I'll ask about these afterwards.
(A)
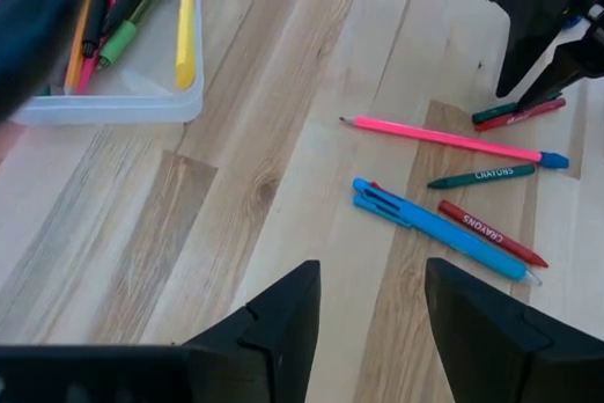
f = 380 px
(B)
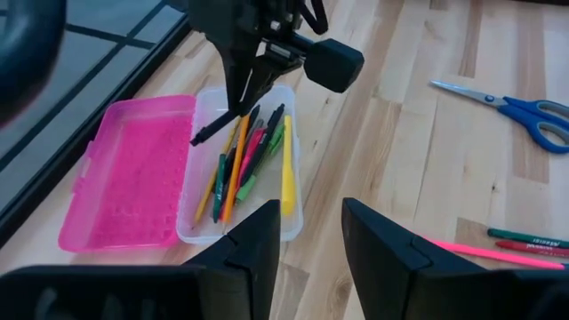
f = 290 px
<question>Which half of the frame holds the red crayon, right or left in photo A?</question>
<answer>right</answer>
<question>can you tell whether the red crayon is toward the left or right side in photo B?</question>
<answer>right</answer>
